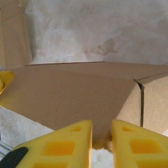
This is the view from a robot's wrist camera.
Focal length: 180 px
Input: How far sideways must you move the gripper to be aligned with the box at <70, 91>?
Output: Estimate: 26 mm to the left.
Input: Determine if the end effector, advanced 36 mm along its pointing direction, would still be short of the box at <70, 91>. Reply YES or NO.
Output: YES
